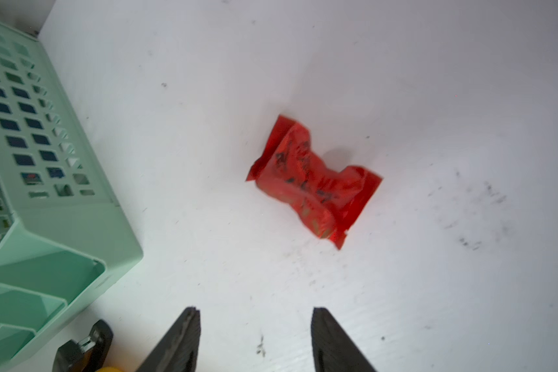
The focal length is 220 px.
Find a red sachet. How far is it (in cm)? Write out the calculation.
Pixel: (329, 196)
Endpoints: (264, 150), (359, 213)
Size in the image = sqrt((359 - 264)^2 + (213 - 150)^2) = 114 px
True size: about 7.1 cm
Distance from the camera = focal length * true size / size in the image = 220 * 7.1 / 114 = 13.7 cm
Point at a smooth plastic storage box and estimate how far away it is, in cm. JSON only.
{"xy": [22, 263], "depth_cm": 22.4}
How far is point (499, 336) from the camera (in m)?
0.138
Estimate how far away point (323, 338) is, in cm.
8.3
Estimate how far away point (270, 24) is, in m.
0.180
